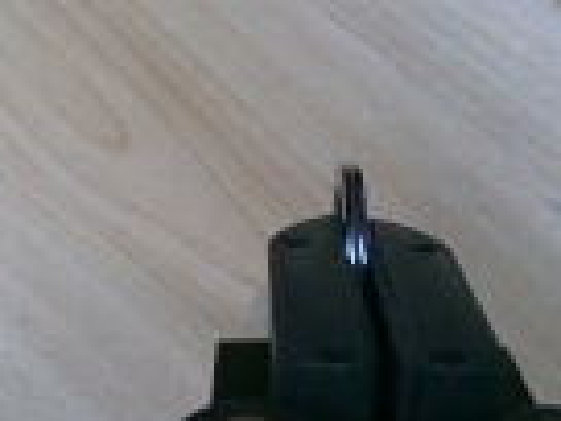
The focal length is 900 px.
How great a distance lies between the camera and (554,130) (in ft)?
0.585

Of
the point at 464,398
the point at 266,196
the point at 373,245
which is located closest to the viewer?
the point at 464,398

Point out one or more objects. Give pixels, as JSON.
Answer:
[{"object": "small metal ring", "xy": [348, 208]}]

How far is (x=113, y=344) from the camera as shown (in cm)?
17.8

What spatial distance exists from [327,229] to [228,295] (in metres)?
0.061

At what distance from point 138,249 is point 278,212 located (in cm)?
2.9

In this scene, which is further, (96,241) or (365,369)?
(96,241)

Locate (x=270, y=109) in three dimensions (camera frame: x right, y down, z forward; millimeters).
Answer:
(-2, -20, 183)

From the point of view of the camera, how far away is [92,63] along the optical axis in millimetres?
187

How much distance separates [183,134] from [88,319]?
0.138 feet

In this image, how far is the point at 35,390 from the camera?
0.582ft

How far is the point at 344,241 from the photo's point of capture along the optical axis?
0.114 meters

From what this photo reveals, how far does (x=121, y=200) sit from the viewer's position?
0.182m

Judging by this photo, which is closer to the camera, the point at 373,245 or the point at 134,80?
the point at 373,245

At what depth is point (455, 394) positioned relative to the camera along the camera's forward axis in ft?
0.256

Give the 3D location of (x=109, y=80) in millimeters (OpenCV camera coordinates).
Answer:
(-35, -26, 186)

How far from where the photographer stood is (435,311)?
0.089 m

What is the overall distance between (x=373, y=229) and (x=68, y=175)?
8.7 centimetres
